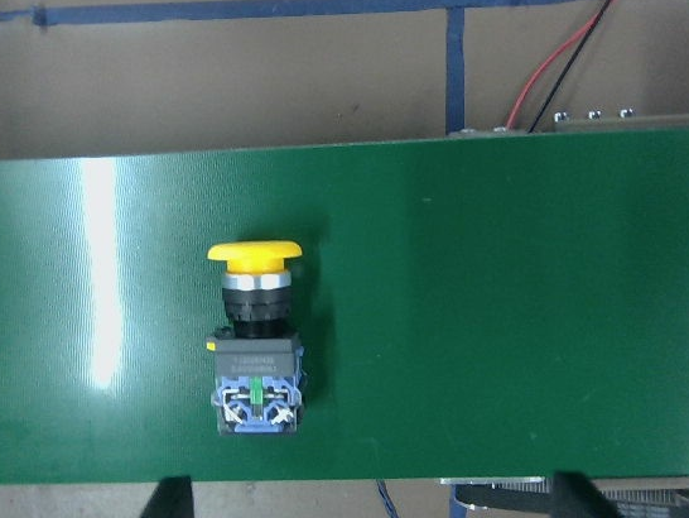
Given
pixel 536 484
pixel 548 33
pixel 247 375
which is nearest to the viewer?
pixel 247 375

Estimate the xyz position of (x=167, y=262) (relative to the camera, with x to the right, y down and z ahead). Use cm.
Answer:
(-7.7, 0.1, 25.2)

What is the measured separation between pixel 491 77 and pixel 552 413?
17.5cm

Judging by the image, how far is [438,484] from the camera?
322mm

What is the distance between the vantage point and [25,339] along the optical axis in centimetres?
25.4

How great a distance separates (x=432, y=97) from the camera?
317mm

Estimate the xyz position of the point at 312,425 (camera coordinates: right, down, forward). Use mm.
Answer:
(-14, 72, 251)

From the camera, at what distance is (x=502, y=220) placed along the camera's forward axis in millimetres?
247

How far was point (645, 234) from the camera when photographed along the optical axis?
245 mm

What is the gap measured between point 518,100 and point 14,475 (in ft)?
1.003

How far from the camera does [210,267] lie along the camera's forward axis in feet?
0.824

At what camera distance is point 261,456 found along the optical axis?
0.252 meters

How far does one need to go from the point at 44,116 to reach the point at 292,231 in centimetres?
17.6

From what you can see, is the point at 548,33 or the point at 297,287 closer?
the point at 297,287

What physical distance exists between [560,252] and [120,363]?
0.636 ft

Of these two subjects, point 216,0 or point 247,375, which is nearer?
point 247,375

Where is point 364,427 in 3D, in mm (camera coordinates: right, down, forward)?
(8, 72, 250)

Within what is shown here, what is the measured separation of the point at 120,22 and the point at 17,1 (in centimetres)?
6.0

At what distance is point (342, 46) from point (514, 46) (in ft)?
0.297

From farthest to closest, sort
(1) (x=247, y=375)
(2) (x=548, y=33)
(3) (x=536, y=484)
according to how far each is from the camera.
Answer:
(2) (x=548, y=33) > (3) (x=536, y=484) > (1) (x=247, y=375)

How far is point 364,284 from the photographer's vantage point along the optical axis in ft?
0.818

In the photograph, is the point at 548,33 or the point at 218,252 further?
the point at 548,33

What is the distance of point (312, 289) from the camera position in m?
0.250
